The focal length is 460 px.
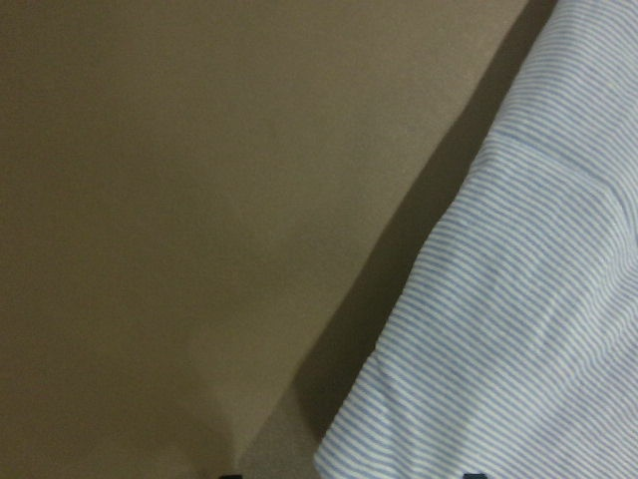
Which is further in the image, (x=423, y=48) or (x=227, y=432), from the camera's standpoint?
(x=423, y=48)

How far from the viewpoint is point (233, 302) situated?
154 millimetres

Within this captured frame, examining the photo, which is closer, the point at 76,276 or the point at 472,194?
the point at 76,276

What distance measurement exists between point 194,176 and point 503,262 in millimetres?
108

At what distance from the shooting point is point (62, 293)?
137mm

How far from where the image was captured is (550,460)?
6.81 inches

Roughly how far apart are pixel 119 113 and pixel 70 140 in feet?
0.053

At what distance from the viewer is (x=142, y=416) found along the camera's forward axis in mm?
145

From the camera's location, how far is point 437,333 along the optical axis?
0.155 m

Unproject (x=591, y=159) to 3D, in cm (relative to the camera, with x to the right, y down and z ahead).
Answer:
(9.8, -3.0, 16.7)

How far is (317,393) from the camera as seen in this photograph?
16.4 centimetres

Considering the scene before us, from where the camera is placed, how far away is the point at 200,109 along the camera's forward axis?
0.149m

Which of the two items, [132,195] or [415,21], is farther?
[415,21]

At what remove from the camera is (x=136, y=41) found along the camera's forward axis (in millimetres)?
143

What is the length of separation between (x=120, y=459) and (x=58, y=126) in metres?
0.103

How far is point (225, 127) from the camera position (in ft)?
0.499

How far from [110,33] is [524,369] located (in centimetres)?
17.2

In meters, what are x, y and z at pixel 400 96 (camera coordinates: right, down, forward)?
(0.030, -0.054, 0.173)

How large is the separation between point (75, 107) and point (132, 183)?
2.7cm

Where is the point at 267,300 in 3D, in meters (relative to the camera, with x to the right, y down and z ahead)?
(-0.018, 0.020, 0.157)
